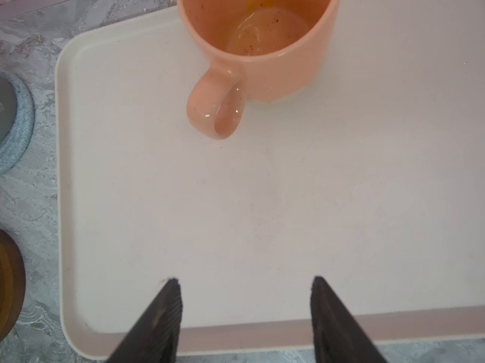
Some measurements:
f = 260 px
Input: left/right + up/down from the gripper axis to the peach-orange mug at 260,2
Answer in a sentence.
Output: The gripper should go 1.6 cm to the right and 9.1 cm up.
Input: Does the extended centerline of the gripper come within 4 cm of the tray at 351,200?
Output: No
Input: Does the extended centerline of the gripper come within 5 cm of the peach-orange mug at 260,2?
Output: No
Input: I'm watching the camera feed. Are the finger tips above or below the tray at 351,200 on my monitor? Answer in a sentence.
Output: The finger tips appear below the tray at 351,200 in the photo.
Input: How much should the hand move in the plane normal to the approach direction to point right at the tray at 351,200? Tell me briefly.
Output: Go 8.4 cm to the right and 3.7 cm down.
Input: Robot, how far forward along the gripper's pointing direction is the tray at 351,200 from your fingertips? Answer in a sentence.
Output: To be level with the tray at 351,200, the gripper must still advance 9.6 cm.
